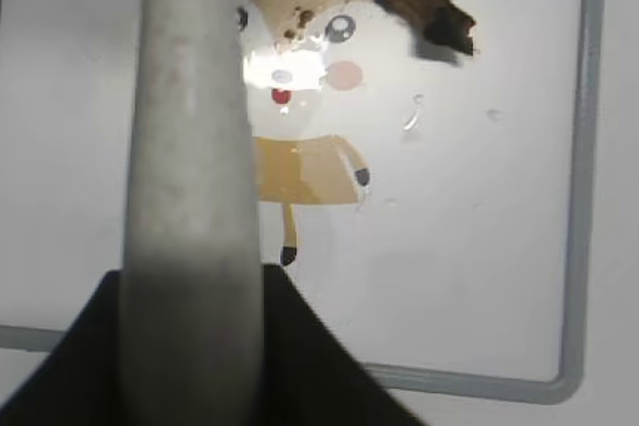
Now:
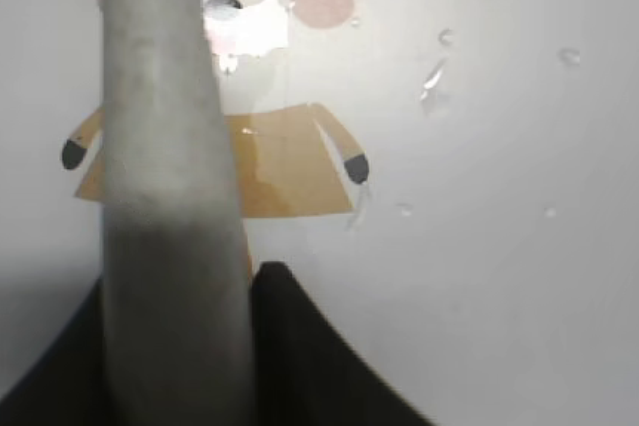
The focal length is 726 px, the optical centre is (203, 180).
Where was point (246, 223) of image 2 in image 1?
[291, 207]
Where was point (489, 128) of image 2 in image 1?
[443, 154]
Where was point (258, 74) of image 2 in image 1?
[302, 116]
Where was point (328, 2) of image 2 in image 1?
[347, 74]
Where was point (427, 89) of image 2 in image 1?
[406, 130]
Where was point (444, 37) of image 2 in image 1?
[416, 99]
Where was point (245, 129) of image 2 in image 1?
[293, 149]
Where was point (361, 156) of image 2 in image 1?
[365, 169]
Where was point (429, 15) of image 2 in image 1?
[408, 85]
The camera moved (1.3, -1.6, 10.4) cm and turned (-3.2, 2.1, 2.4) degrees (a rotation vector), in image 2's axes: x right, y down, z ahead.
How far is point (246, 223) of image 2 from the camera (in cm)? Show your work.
Same point in image 1: (291, 207)
Lens distortion: small
Without the rotation = (291, 207) rotated by (3.2, -2.1, -2.4) degrees = (264, 163)
Parallax in y = 163 - 223 = -60 px
Pixels from centre = 163 - 180 = -17 px
Depth = (focal length · move down - pixels from centre · move ahead) / parallax = (726 · (-1.6) - (-17) · 10.4) / (-60) = (-1161.6 - (-176.8)) / (-60) = -984.8 / (-60) = 16.4 cm
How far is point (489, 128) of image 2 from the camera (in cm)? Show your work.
Same point in image 1: (443, 154)
Lens distortion: small
Without the rotation = (443, 154) rotated by (3.2, -2.1, -2.4) degrees = (413, 104)
Parallax in x = 413 - 489 = -76 px
Pixels from centre = 413 - 203 = 210 px
Depth = (focal length · move right - pixels from centre · move ahead) / parallax = (726 · 1.3 - 210 · 10.4) / (-76) = (943.8 - 2184) / (-76) = -1240.2 / (-76) = 16.3 cm
